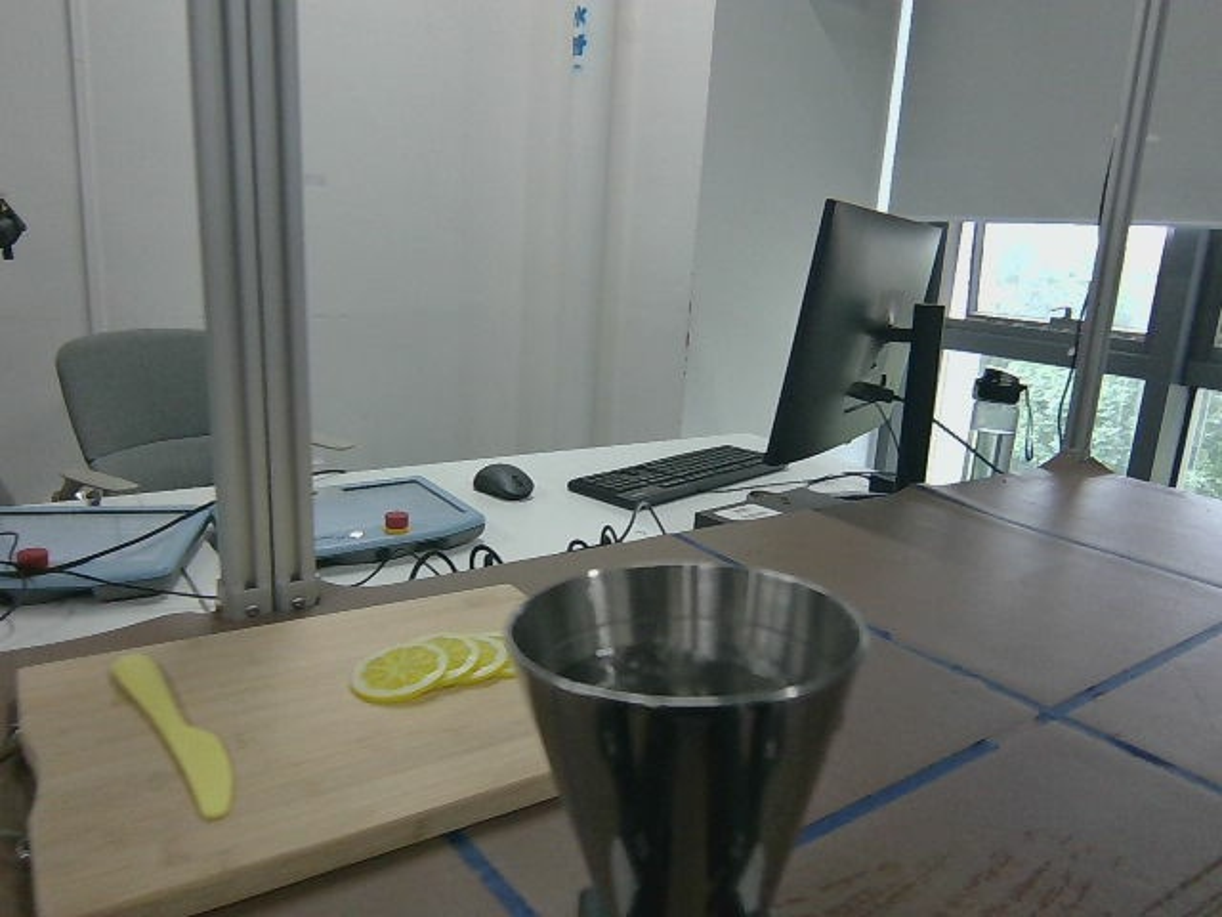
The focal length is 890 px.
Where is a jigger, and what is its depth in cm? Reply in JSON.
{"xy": [690, 746], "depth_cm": 10.3}
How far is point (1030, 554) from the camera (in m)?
0.923
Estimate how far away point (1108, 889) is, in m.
0.426
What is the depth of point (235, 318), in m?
0.587
